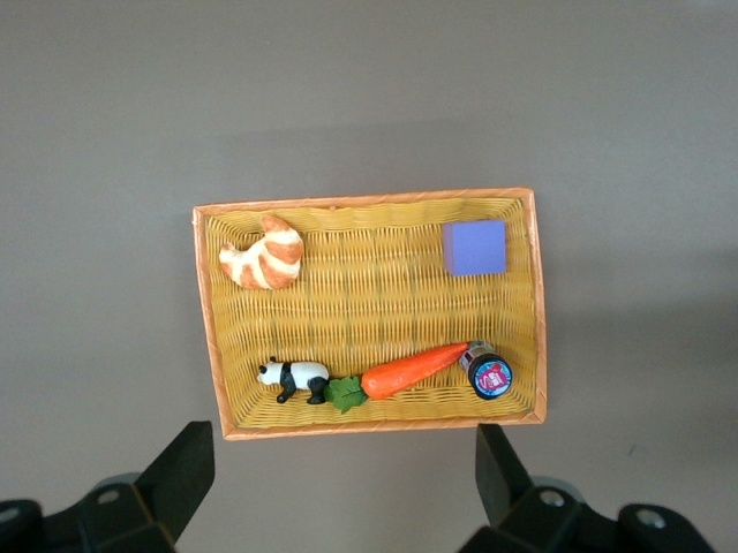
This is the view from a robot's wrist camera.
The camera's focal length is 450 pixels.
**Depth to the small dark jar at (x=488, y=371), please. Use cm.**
50.8

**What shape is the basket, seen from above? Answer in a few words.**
Rectangular

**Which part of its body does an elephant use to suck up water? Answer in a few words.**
Its trunk

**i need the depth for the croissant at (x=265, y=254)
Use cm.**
53.1

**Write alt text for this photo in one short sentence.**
A woven basket on a grey surface holds a few toys, including a croissant and a carrot, along with a small jar.

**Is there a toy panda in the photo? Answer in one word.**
Yes

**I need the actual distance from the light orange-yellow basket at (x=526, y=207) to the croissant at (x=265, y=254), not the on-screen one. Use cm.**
31.0

